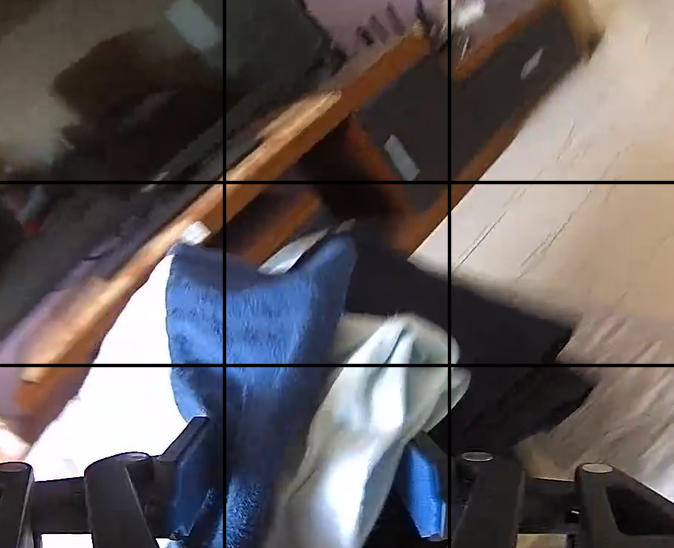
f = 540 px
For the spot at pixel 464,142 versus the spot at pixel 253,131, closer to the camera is the spot at pixel 253,131.
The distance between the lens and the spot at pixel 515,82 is 1488 mm.
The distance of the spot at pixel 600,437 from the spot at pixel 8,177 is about 1036 mm.
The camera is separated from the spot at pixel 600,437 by 214 mm.
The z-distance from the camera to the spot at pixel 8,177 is 899 mm.
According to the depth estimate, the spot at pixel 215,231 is 999 mm from the camera.
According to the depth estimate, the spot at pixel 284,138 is 1056 mm from the camera.
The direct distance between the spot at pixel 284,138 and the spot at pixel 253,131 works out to 131 mm.
